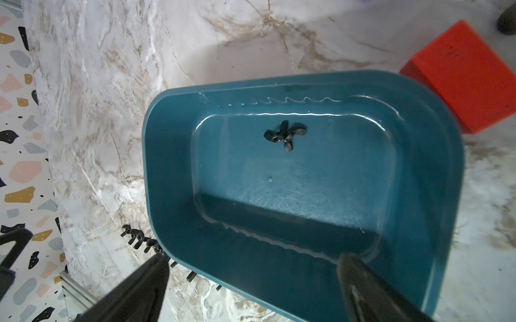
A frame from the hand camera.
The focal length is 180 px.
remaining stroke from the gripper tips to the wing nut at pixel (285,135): 4.3 in
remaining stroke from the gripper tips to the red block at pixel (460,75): 2.2 in
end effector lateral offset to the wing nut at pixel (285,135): 1.2 in right
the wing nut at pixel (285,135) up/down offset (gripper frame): 1.1 in up
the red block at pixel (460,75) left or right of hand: right
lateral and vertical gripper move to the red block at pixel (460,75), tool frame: 4.8 in right, 3.2 in up
